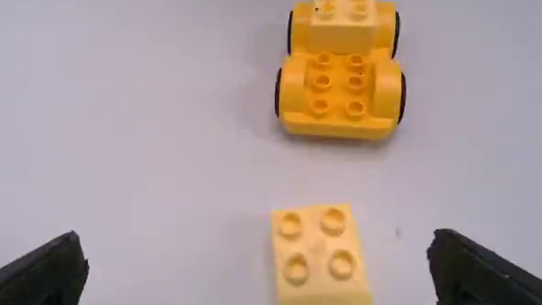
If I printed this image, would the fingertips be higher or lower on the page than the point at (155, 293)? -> In the image, the fingertips appear higher than the point at (155, 293).
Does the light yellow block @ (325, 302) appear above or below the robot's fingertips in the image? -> The light yellow block @ (325, 302) appears below the robot's fingertips in the image.
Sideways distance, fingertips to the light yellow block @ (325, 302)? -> Around 0.023m right.
